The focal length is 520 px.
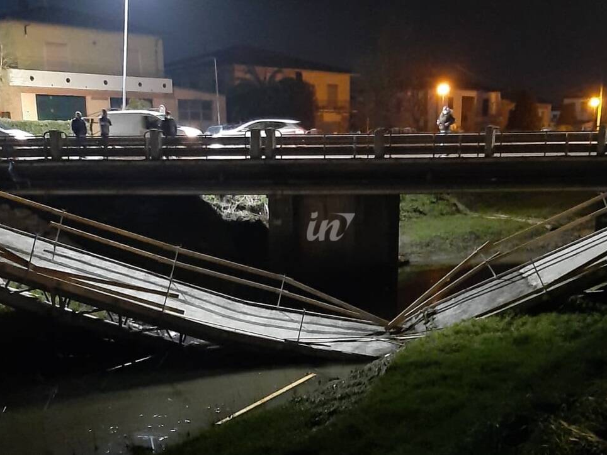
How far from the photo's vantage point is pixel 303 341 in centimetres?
1126

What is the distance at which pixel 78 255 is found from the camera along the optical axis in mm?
12836

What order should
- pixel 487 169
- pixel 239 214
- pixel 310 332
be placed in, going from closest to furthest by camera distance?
pixel 310 332, pixel 487 169, pixel 239 214

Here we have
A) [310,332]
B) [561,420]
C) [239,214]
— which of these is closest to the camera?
[561,420]

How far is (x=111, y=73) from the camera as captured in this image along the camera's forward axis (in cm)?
4231

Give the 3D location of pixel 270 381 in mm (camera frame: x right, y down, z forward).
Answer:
(-657, 3084, 10495)

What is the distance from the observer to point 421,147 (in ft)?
56.5

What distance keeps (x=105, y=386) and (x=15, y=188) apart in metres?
10.2

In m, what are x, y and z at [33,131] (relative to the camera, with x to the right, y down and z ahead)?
(-15.24, -5.44, 30.24)

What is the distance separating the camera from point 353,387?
853cm

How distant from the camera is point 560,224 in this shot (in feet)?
85.7

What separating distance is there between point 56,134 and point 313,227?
913cm

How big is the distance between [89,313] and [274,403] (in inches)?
174

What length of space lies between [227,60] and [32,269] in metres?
39.8

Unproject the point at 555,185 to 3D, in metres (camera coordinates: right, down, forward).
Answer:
(8.42, -1.39, 16.95)

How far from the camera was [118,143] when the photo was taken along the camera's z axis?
19.4 m

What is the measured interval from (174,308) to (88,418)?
268 centimetres

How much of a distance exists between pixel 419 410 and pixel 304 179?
11.4m

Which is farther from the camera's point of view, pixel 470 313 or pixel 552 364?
pixel 470 313

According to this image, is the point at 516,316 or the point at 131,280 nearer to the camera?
the point at 516,316

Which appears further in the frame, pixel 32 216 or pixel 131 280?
pixel 32 216

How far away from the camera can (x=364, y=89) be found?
1767 inches

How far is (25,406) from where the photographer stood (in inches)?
397
